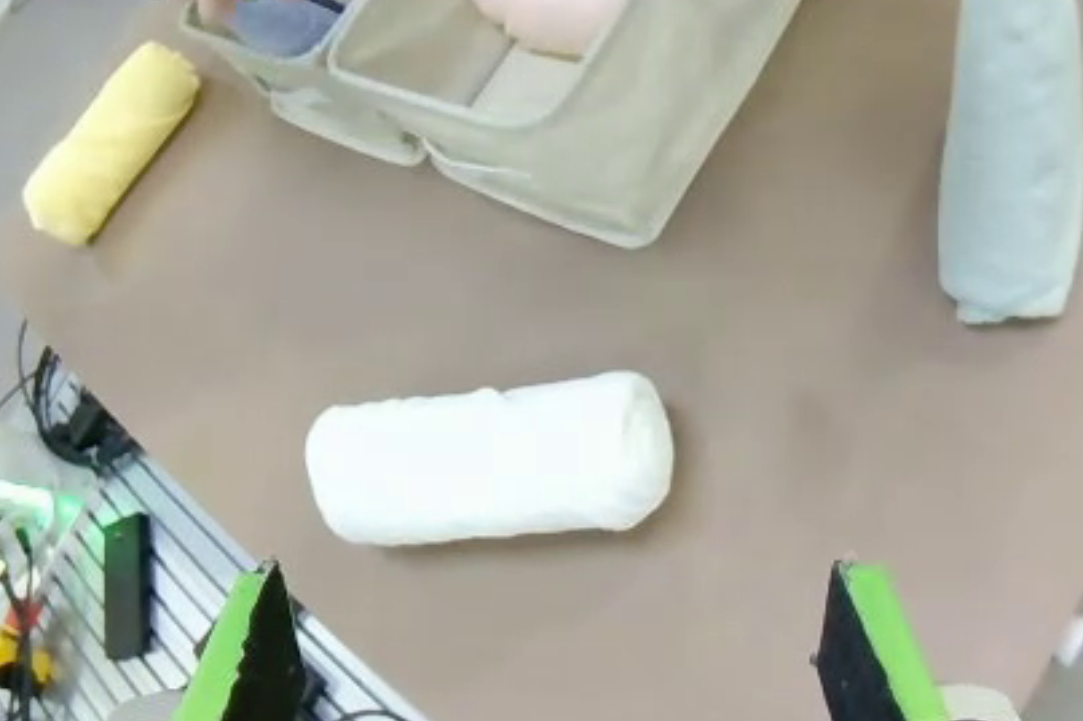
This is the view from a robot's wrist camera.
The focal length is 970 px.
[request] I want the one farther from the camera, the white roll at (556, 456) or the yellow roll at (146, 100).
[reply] The yellow roll
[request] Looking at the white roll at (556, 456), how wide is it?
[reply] Approx. 8.1 cm
